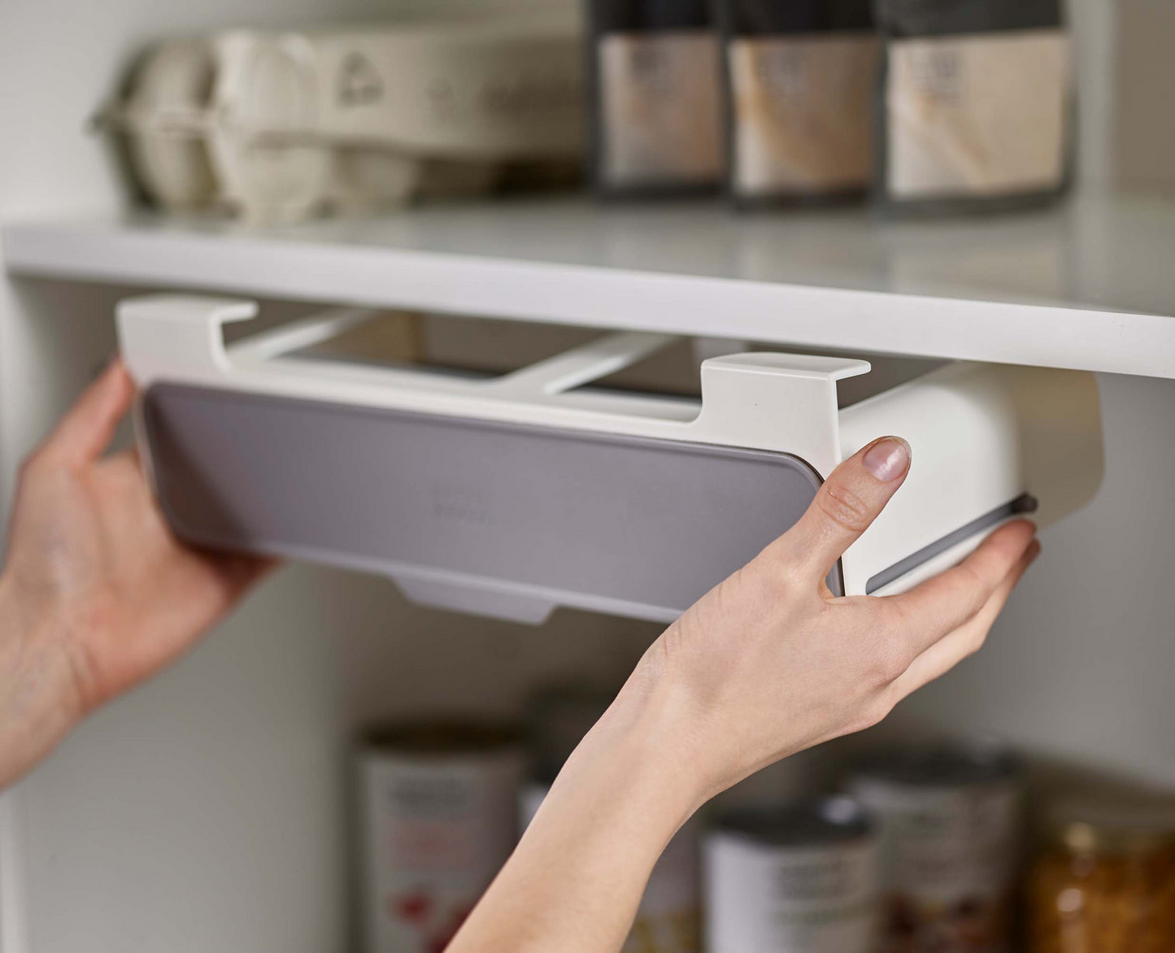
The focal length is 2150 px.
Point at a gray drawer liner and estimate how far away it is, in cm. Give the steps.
Position in the image: (467, 501)
Edges: (153, 463), (834, 572)
Span in pixels = sqrt((834 - 153)^2 + (572 - 463)^2) = 690 px
Real span ≈ 26.3 cm
Distance from the camera = focal length * real span / span in pixels = 2150 * 26.3 / 690 = 81.9 cm
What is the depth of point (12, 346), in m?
1.00
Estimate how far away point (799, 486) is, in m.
0.73
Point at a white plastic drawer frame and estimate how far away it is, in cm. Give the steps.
Position in the image: (576, 464)
Edges: (145, 443), (1098, 478)
Span in pixels = sqrt((1098 - 145)^2 + (478 - 443)^2) = 954 px
Real span ≈ 35.5 cm
Distance from the camera = focal length * real span / span in pixels = 2150 * 35.5 / 954 = 80.0 cm
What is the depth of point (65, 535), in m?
0.96
